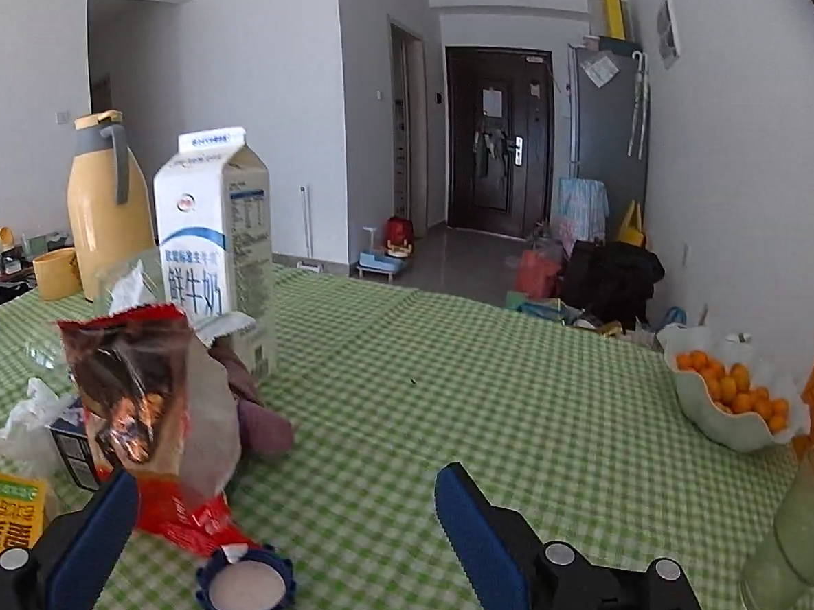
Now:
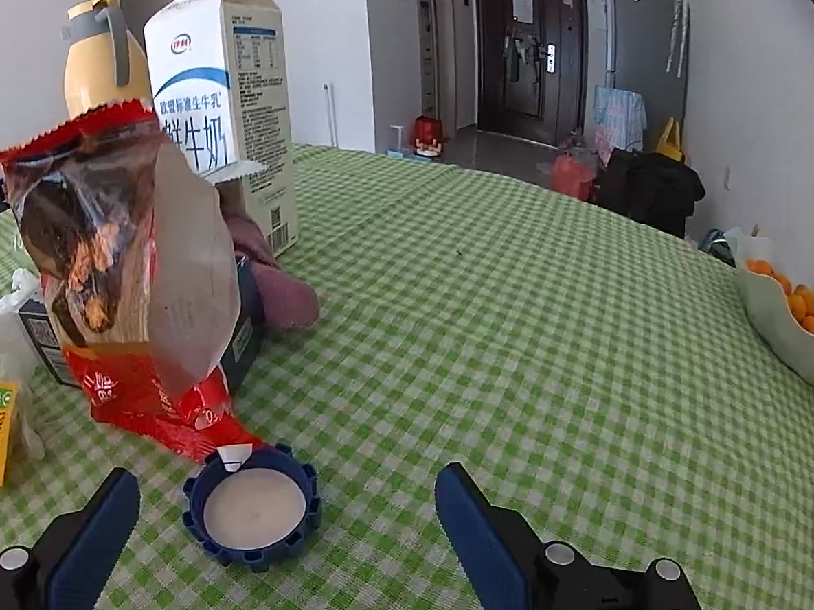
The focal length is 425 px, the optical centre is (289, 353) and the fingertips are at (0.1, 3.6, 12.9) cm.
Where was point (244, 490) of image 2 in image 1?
[240, 576]
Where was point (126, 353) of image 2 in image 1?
[156, 479]
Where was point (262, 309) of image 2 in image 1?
[249, 439]
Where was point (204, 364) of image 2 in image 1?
[211, 488]
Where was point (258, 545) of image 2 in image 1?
out of view
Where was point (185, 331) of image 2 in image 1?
[197, 463]
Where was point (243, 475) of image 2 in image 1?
[239, 566]
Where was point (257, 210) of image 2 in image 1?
[244, 351]
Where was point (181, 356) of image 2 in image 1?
[195, 482]
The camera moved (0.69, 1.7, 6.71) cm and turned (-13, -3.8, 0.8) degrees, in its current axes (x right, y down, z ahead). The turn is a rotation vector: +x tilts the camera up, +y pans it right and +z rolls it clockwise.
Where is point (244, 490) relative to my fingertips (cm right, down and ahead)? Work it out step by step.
Same point in image 1: (240, 576)
Lens distortion: too large to triangulate
Depth ≈ 16.7 cm
Right of the camera ≈ -1.9 cm
Down from the camera ≈ 5.6 cm
Offset = (right, down, depth) − fingertips = (-1.9, 5.6, 16.7) − (0.1, 3.6, 12.9) = (-2.0, 2.0, 3.8) cm
Between the fingers? no
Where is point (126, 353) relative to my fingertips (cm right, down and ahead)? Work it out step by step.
Same point in image 1: (156, 479)
Lens distortion: small
Without the rotation = (156, 479) rotated by (13, 3.8, -0.8) degrees = (192, 379)
Disparity in x = 192 − 126 = 66 px
Pixels from centre = 192 − 289 = -97 px
Depth = (focal length × move right − pixels from centre × move ahead) ÷ disparity = (425 × 0.69 − (-97) × 6.71) ÷ 66 = (293.25 − (-650.87)) ÷ 66 = 944.12 ÷ 66 = 14.3 cm
Right of the camera ≈ -5.8 cm
Down from the camera ≈ 0.0 cm
Offset = (right, down, depth) − fingertips = (-5.8, 0.0, 14.3) − (0.1, 3.6, 12.9) = (-5.9, -3.6, 1.4) cm
Between the fingers? no
